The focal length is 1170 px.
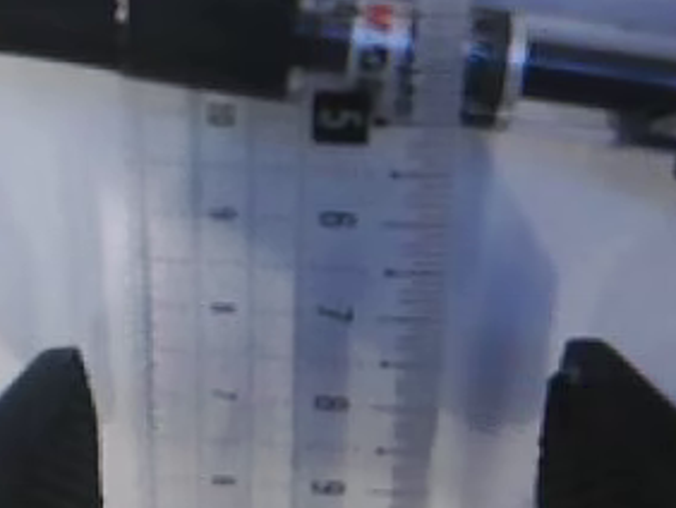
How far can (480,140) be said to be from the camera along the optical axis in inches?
4.53

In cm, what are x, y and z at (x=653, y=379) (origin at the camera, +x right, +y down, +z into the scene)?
(3.3, 1.3, 12.7)

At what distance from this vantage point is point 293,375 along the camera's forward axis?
12.3 centimetres

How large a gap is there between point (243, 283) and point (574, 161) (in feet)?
0.12

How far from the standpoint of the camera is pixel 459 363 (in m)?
0.13

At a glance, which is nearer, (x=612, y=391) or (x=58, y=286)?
(x=612, y=391)

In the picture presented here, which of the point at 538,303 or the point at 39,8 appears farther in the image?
the point at 538,303

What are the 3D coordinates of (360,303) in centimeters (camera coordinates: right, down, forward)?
(0.2, 0.5, 11.8)

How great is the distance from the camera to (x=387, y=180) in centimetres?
11.0

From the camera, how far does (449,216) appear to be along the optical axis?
112mm

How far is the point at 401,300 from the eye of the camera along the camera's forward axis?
118mm

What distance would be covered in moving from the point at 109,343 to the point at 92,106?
0.091 feet

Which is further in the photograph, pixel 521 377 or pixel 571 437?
pixel 521 377

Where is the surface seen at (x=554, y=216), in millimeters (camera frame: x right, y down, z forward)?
(22, -4, 119)

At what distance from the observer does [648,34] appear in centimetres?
10.6

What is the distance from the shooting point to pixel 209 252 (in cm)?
11.7

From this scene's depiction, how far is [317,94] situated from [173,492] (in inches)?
2.07

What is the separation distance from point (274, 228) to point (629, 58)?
37mm

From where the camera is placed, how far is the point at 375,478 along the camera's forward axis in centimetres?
12.9

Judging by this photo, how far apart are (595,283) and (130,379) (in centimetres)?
5.1
